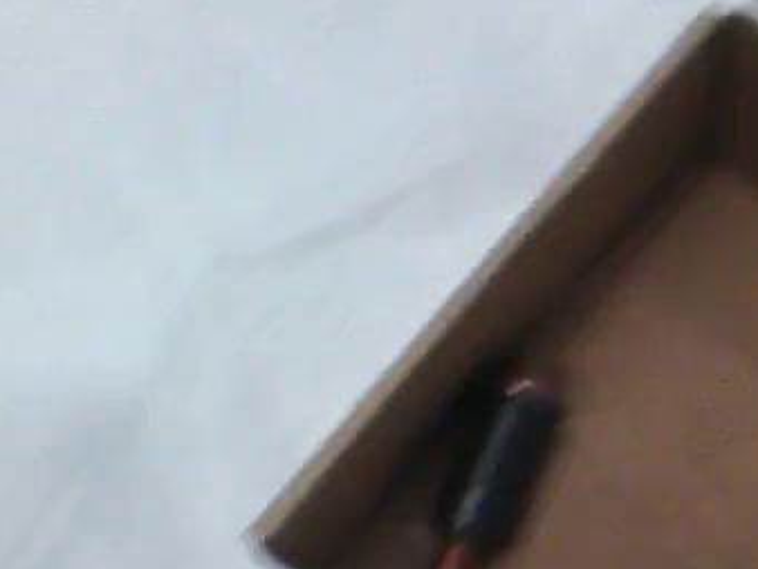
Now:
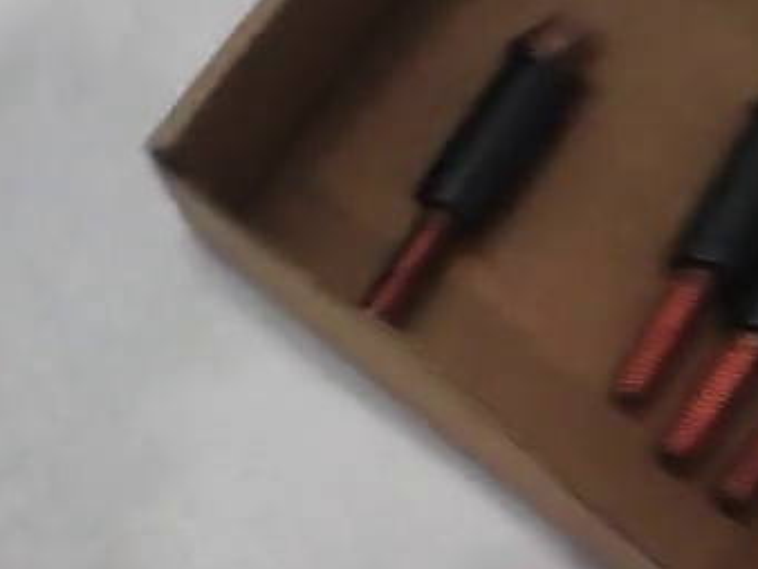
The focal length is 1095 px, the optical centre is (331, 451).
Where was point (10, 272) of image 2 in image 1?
out of view
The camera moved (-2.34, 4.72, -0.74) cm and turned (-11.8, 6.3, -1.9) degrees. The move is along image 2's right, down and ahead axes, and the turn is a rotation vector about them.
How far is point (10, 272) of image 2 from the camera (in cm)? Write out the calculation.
Same point in image 1: out of view, so can't triangulate
Depth by eye ~ 24.5 cm
